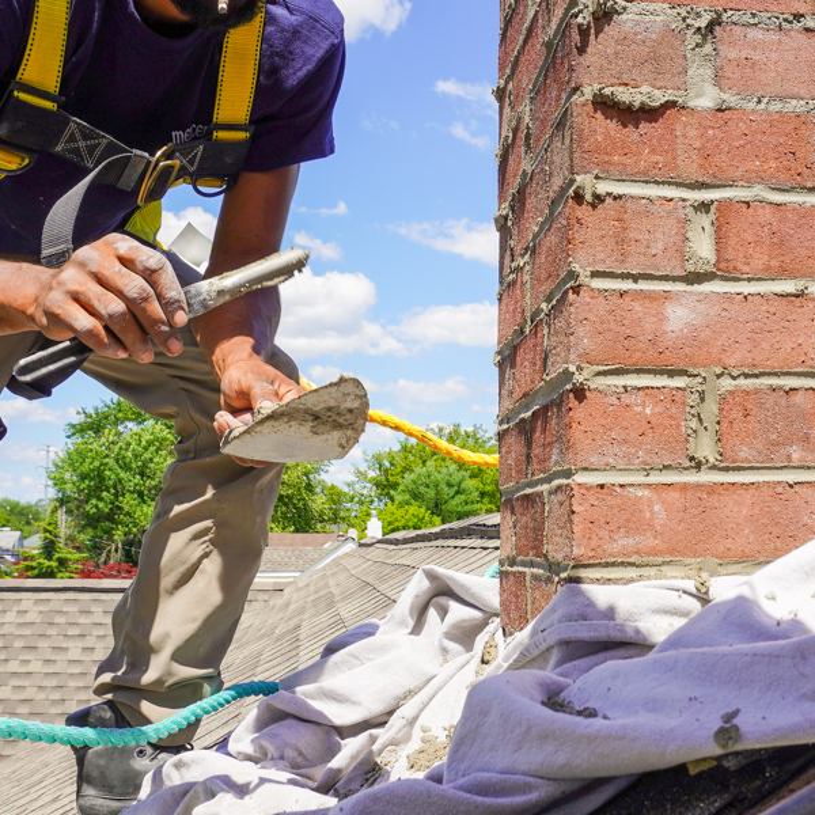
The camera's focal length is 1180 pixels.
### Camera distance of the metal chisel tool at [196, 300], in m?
0.900 m.

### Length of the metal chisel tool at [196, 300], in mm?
255 mm.

